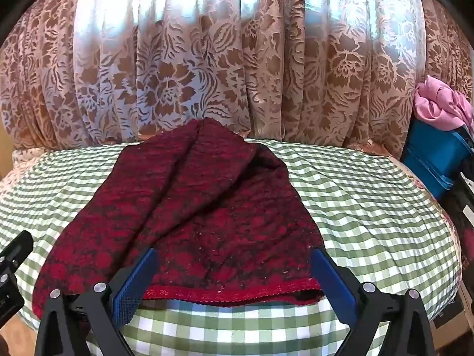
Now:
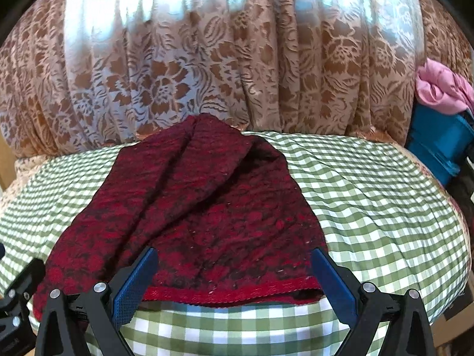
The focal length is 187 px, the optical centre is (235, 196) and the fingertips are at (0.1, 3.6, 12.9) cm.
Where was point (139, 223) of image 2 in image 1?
[147, 222]
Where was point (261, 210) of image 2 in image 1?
[264, 216]
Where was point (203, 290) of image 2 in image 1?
[212, 289]
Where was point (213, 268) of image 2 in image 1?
[220, 269]
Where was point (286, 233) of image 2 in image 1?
[288, 238]
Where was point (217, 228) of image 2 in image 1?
[222, 231]
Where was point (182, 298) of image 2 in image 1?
[191, 297]
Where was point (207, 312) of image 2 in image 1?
[212, 311]
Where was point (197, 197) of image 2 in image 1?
[204, 200]
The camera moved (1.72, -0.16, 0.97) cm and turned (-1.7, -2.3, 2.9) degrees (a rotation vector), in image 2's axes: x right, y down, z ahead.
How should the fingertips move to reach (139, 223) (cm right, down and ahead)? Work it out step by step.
In image 1: (147, 222)
Lens distortion: too large to triangulate
Depth ≈ 18.5 cm
Right of the camera ≈ -10.6 cm
Down from the camera ≈ 3.0 cm
Offset = (right, down, depth) − fingertips = (-10.6, 3.0, 18.5) − (0.1, 3.6, 12.9) = (-10.7, -0.6, 5.6) cm
Between the fingers? no
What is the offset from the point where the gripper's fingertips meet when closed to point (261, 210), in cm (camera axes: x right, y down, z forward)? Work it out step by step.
In image 1: (264, 216)
Lens distortion: small
Without the rotation = (264, 216) rotated by (1.7, 2.3, -2.9) degrees = (272, 209)
Parallax in x = 272 − 261 = 11 px
Pixels from centre = 272 − 235 = 37 px
Depth = (focal length × move right − pixels from centre × move ahead) / parallax = (187 × 1.72 − 37 × 0.97) / 11 = (321.64 − 35.89) / 11 = 285.75 / 11 = 26.0 cm
Right of the camera = (x − centre x) × depth / focal length = (261 − 235) × 26.0 / 187 = 3.6 cm
Down from the camera = (y − centre y) × depth / focal length = (210 − 196) × 26.0 / 187 = 1.9 cm
Offset = (right, down, depth) − fingertips = (3.6, 1.9, 26.0) − (0.1, 3.6, 12.9) = (3.5, -1.7, 13.1) cm
Between the fingers? no
